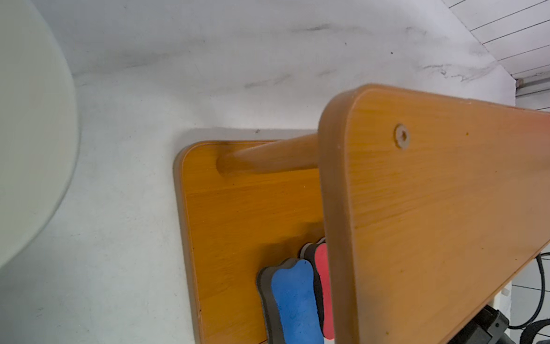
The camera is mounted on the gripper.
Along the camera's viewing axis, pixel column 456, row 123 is 15.3 cm out.
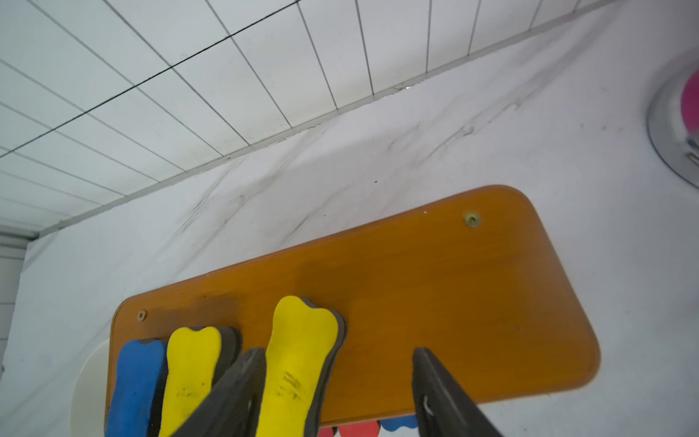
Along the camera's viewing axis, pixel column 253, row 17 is 26.1 cm out.
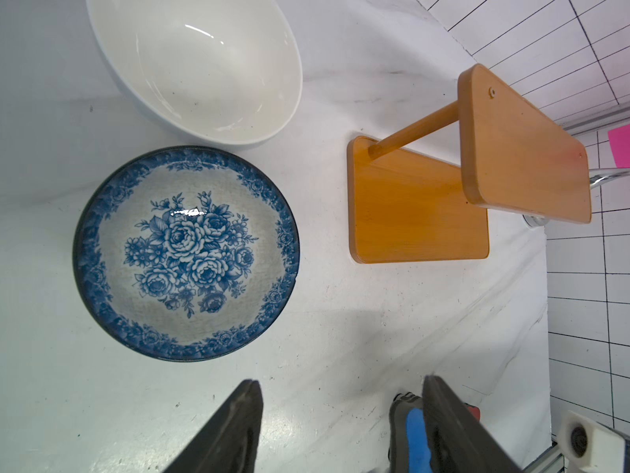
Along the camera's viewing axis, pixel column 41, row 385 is 16.6 cm out.
